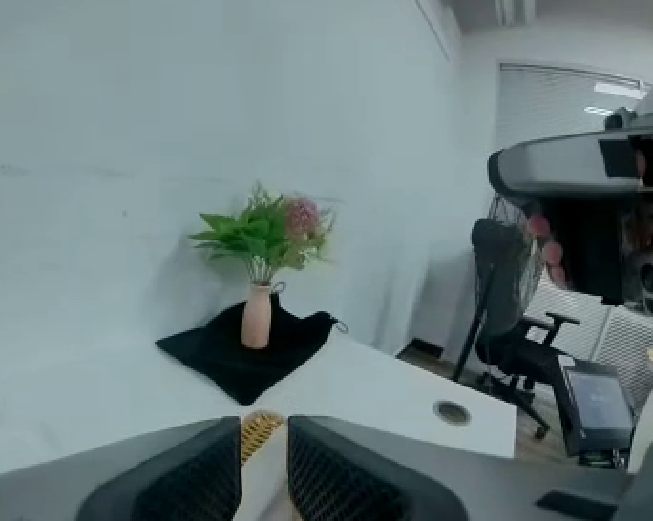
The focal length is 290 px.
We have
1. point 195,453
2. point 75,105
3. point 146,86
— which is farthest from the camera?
point 146,86

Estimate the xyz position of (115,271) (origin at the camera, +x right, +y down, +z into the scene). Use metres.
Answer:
(-0.332, 0.015, 0.379)

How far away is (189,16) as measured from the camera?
0.38 m

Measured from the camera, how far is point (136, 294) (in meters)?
0.42

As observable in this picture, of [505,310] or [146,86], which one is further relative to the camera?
[505,310]

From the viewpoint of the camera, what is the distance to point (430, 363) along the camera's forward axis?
2.24 metres

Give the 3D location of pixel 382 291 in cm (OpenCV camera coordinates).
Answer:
(27.7, 14.7, 143.0)

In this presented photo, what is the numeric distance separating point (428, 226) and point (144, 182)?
1.80 metres

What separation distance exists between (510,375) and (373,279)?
105.8 centimetres

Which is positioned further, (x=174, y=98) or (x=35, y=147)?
(x=174, y=98)

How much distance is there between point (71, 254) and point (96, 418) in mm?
239

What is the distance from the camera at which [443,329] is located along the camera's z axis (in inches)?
91.72

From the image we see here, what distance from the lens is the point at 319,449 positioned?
88 millimetres

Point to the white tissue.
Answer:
(256, 514)

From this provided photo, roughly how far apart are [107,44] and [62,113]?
127 mm

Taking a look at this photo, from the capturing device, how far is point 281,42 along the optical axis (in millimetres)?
568

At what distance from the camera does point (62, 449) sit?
0.639ft

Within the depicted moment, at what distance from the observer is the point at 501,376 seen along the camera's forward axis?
5.748ft
